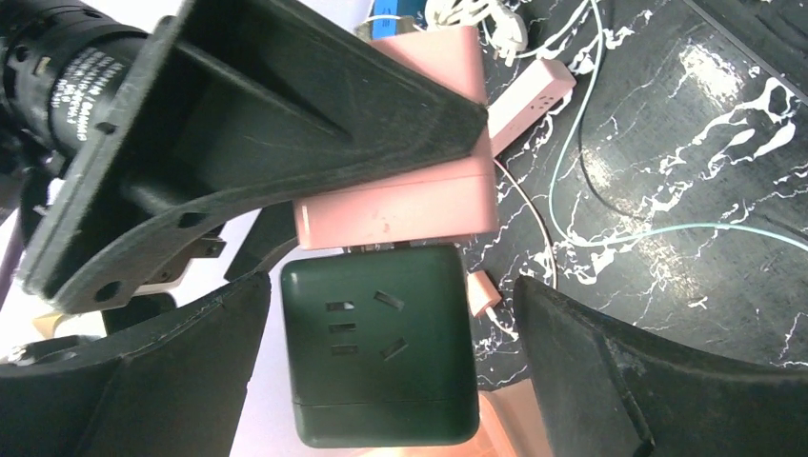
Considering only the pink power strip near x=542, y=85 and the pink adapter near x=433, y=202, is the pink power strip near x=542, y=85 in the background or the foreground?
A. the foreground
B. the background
B
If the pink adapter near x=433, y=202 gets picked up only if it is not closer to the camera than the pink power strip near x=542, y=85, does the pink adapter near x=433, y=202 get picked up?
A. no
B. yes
A
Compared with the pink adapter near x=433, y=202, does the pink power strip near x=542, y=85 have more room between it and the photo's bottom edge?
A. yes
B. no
A
